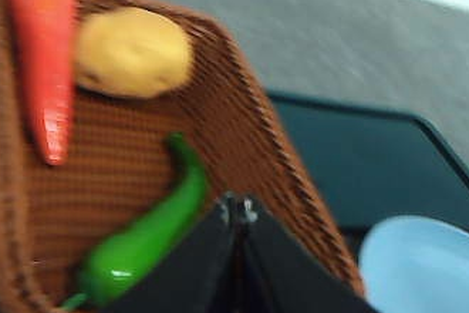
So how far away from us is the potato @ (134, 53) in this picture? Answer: 43.7 cm
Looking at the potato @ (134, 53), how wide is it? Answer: 8.4 cm
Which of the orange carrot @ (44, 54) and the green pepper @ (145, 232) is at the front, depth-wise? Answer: The green pepper
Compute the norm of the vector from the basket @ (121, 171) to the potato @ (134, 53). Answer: 8.0 cm
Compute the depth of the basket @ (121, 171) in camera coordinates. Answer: 41.6 cm
